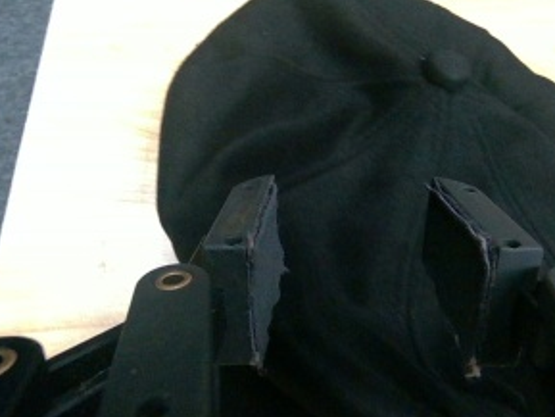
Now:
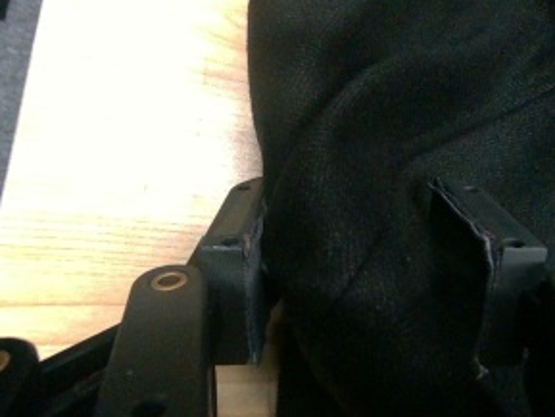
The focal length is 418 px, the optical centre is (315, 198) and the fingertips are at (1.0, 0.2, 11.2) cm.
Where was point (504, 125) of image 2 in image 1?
[345, 168]
